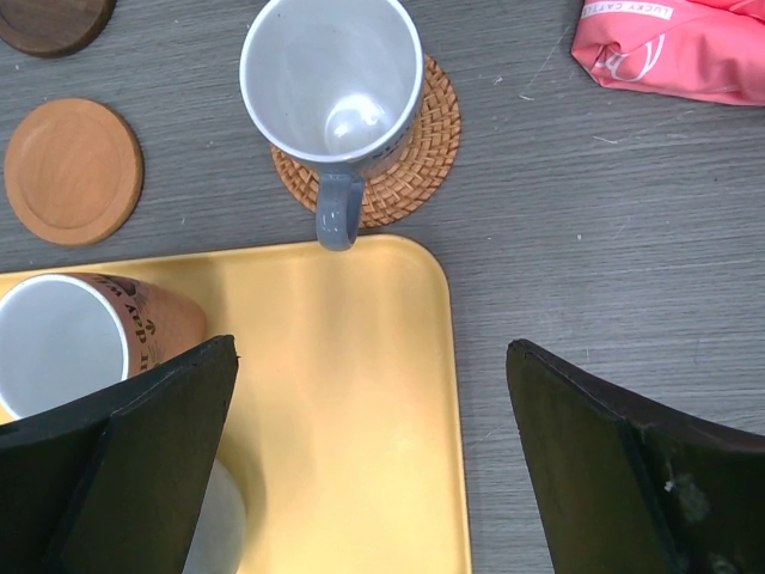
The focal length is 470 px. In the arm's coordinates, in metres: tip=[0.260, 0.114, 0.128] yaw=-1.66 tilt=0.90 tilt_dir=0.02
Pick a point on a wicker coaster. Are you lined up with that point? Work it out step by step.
Wicker coaster: at (397, 191)
Going straight down, the gripper lands at: (401, 327)
Offset right in the image ~ -0.002 m
Offset up in the image ~ 0.075 m
Image right, in the arm's axes = (cos(yaw), sin(yaw)) = (cos(-1.66), sin(-1.66)) = (-0.089, -0.996)
Image up, in the arm's axes = (-sin(yaw), cos(yaw)) = (0.996, -0.089)
Move = offset right * image right + offset up * image up = -0.002 * (-0.089, -0.996) + 0.075 * (0.996, -0.089) = (0.075, -0.005) m
New position = tip + move = (0.260, 0.114) + (0.075, -0.005) = (0.335, 0.109) m
Length of the move = sqrt(0.075**2 + (-0.005)**2) = 0.075 m
Lined up (within 0.02 m)? 0.075 >= 0.02, so no
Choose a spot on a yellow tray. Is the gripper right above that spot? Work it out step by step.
Yellow tray: at (341, 447)
Going straight down, the gripper lands at: (401, 327)
Offset right in the image ~ -0.036 m
Offset up in the image ~ -0.069 m
Image right, in the arm's axes = (cos(yaw), sin(yaw)) = (cos(-1.66), sin(-1.66)) = (-0.089, -0.996)
Image up, in the arm's axes = (-sin(yaw), cos(yaw)) = (0.996, -0.089)
Move = offset right * image right + offset up * image up = -0.036 * (-0.089, -0.996) + (-0.069) * (0.996, -0.089) = (-0.066, 0.042) m
New position = tip + move = (0.260, 0.114) + (-0.066, 0.042) = (0.194, 0.156) m
Length of the move = sqrt((-0.066)**2 + 0.042**2) = 0.078 m
Lined up (within 0.02 m)? 0.078 >= 0.02, so no
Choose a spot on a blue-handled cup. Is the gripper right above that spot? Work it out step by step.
Blue-handled cup: at (332, 68)
Going straight down, the gripper lands at: (401, 327)
Offset right in the image ~ -0.029 m
Offset up in the image ~ 0.127 m
Image right, in the arm's axes = (cos(yaw), sin(yaw)) = (cos(-1.66), sin(-1.66)) = (-0.089, -0.996)
Image up, in the arm's axes = (-sin(yaw), cos(yaw)) = (0.996, -0.089)
Move = offset right * image right + offset up * image up = -0.029 * (-0.089, -0.996) + 0.127 * (0.996, -0.089) = (0.129, 0.018) m
New position = tip + move = (0.260, 0.114) + (0.129, 0.018) = (0.389, 0.132) m
Length of the move = sqrt(0.129**2 + 0.018**2) = 0.130 m
Lined up (within 0.02 m)? 0.130 >= 0.02, so no
